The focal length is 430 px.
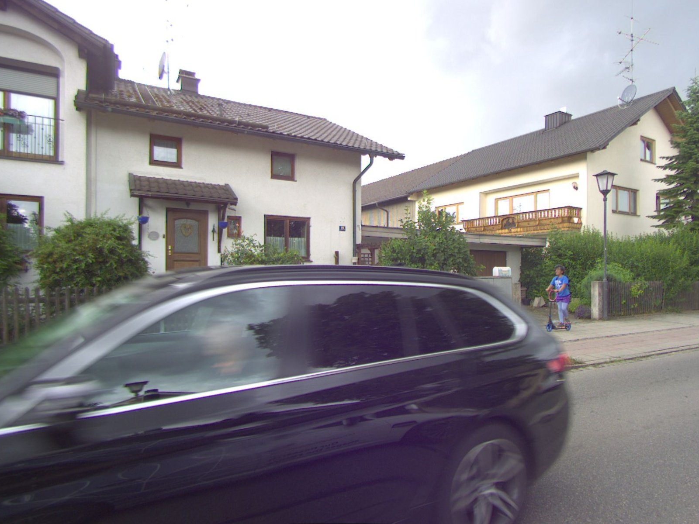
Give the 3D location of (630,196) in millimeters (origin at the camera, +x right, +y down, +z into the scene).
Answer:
(14654, -3304, 22793)

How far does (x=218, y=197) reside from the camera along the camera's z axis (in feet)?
34.7

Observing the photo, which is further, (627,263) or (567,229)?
(567,229)

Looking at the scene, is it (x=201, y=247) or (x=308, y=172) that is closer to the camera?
(x=201, y=247)

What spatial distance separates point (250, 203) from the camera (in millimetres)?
12028

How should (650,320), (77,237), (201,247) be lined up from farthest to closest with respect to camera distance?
(650,320), (201,247), (77,237)

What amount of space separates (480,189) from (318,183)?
15.7 metres

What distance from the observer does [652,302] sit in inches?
582

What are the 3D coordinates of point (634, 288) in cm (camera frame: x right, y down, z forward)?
(916, 84, 1399)

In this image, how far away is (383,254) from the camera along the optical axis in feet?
33.2

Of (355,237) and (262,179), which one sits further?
(355,237)

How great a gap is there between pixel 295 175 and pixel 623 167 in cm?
1832

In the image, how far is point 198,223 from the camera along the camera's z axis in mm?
11444

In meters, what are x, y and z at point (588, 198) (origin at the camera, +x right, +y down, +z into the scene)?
(11.21, -2.85, 20.48)

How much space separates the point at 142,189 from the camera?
384 inches

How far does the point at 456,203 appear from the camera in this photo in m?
27.6

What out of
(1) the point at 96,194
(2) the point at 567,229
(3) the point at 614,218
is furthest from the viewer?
(3) the point at 614,218

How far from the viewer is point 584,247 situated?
676 inches

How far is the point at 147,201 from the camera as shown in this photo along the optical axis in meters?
10.7

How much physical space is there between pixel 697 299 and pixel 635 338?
9758mm

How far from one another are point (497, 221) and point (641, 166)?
804 centimetres

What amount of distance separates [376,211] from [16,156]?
89.5ft

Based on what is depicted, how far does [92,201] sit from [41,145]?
1564 mm
